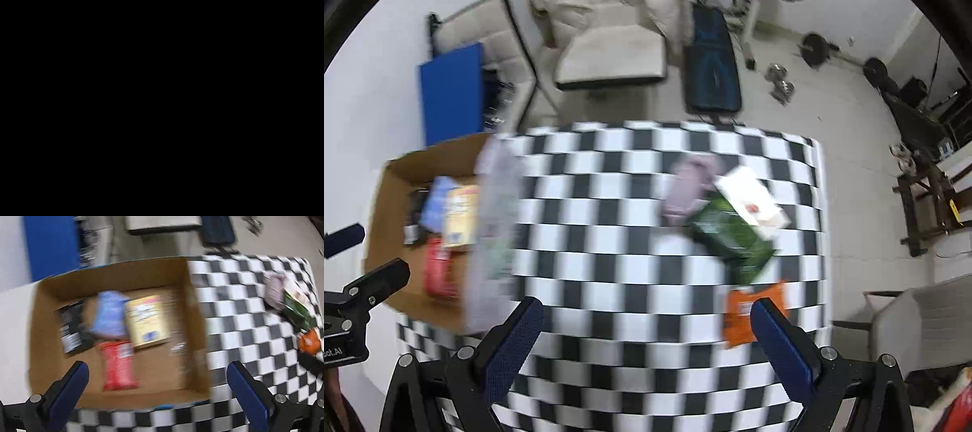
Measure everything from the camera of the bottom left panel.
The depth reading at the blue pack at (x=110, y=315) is 34.9 cm.
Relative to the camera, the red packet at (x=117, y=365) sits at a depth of 32.2 cm.
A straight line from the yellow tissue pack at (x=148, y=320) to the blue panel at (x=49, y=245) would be 71.4 cm long.
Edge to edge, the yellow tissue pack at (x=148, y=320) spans 7.8 cm.
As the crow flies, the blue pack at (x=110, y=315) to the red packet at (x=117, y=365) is 10.5 cm.
